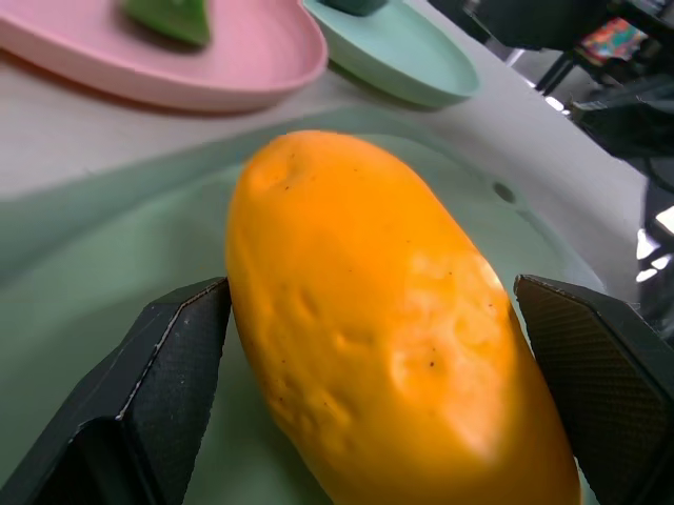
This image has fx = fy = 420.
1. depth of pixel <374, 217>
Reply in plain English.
Around 82 mm.
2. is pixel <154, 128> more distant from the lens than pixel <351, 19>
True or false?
false
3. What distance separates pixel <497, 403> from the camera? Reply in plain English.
Pixel <497, 403> sits about 70 mm away.
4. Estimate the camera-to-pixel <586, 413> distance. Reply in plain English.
Roughly 73 mm.
